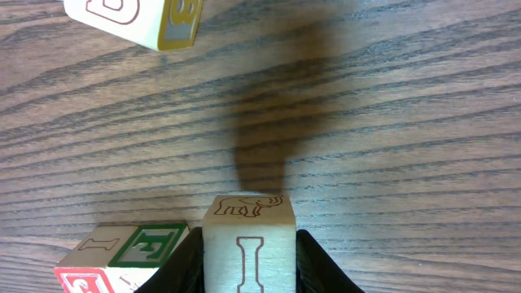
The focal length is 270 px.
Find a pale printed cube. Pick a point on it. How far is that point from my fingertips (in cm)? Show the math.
Where the fingertips would meet: at (257, 242), depth ≈ 9.5 cm
Pale printed cube: at (248, 222), depth ≈ 8.1 cm
Ahead = object depth - fingertip depth = 8.1 - 9.5 = -1.4 cm
Right of the fingertips ≈ -0.3 cm
Down from the fingertips ≈ -1.1 cm
Total distance = √(ahead² + right² + down²) = √((-1.4)² + (-0.3)² + (-1.1)²) = 1.8 cm
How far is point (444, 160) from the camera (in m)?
0.110
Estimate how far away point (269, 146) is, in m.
0.119
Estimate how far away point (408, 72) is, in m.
0.099
